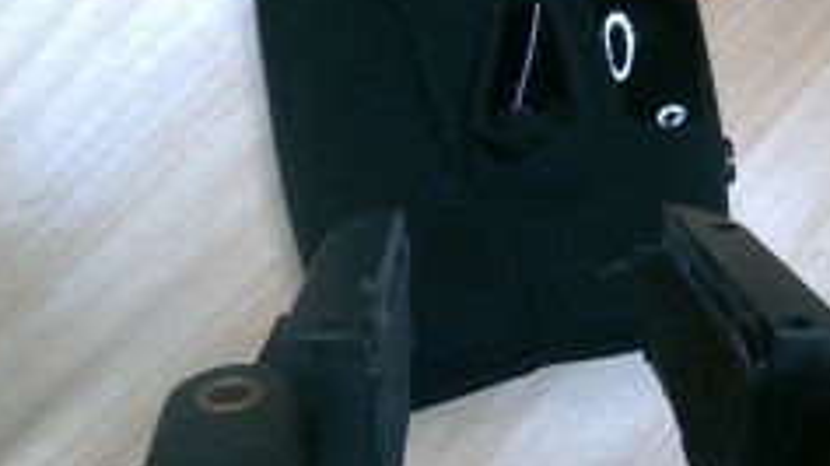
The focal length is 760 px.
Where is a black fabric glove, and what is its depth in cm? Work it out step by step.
Pixel: (488, 68)
Opposite edges: (276, 143), (709, 77)
Size in the image = √((709 - 276)² + (143 - 77)²) = 438 px
True size ≈ 9.9 cm
Depth = focal length × true size / size in the image = 760 × 9.9 / 438 = 17.2 cm
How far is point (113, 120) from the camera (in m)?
0.160
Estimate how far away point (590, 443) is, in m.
0.174
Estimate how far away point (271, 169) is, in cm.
16.6
